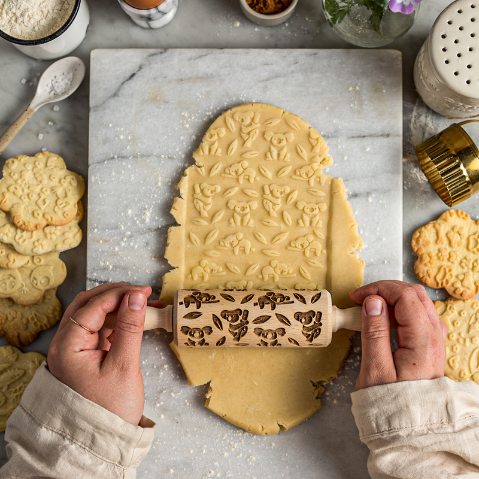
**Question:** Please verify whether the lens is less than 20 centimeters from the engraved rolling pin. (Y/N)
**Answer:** N.

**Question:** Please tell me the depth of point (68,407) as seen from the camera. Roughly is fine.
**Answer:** Approximately 46 centimeters.

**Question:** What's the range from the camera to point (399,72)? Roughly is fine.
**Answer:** Approximately 53 centimeters.

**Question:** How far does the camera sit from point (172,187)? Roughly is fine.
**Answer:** Approximately 53 centimeters.

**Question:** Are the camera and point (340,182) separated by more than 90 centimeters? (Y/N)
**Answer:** N.

